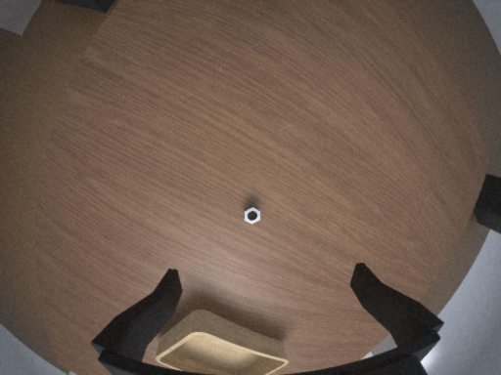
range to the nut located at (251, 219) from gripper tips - 4.2 in
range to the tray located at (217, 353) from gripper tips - 11.3 in
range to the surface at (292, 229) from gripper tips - 4.9 in
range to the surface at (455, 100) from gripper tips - 16.9 in
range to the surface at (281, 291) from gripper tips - 6.6 in
